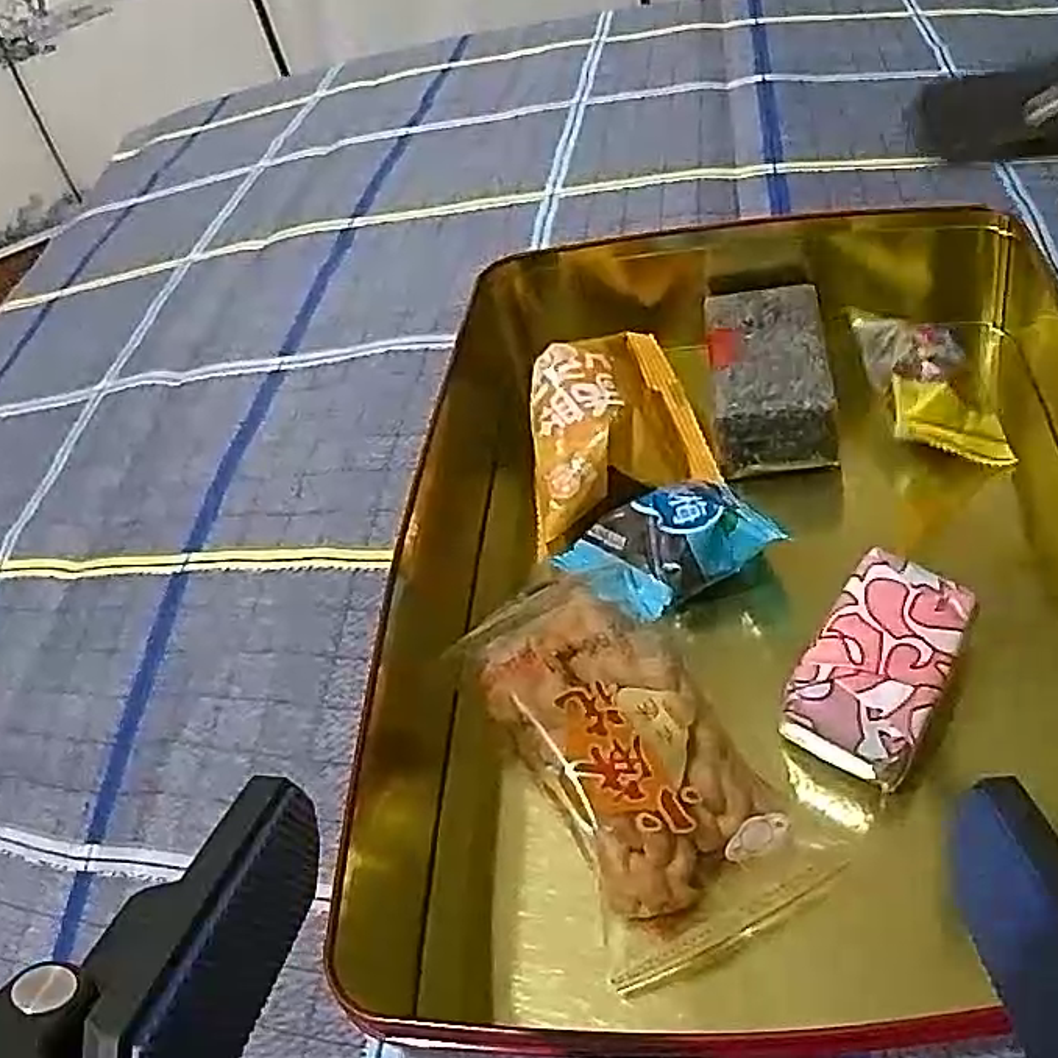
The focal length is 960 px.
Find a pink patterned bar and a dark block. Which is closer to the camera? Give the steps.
Pink patterned bar: at (877, 668), depth ≈ 20.5 cm
Dark block: at (771, 379), depth ≈ 27.4 cm
Depths: 20.5 < 27.4
Closer to the camera: pink patterned bar
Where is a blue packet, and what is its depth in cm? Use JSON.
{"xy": [682, 543], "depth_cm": 24.4}
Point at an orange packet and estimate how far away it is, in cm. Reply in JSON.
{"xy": [589, 434], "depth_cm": 26.1}
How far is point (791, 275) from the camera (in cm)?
30.2
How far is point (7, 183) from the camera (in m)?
1.30
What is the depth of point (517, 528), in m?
0.28
